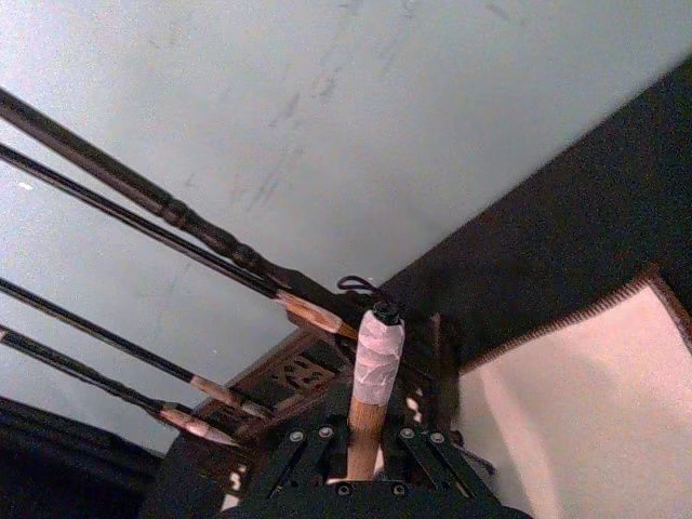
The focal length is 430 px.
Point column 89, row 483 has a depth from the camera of 918mm.
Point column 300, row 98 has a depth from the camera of 333mm.
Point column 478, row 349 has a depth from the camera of 281mm.
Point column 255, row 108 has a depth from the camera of 345mm.
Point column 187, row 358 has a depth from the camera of 658mm.
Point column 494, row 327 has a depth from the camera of 280mm.
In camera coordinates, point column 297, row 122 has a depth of 348mm.
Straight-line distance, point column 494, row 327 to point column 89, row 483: 1016mm.
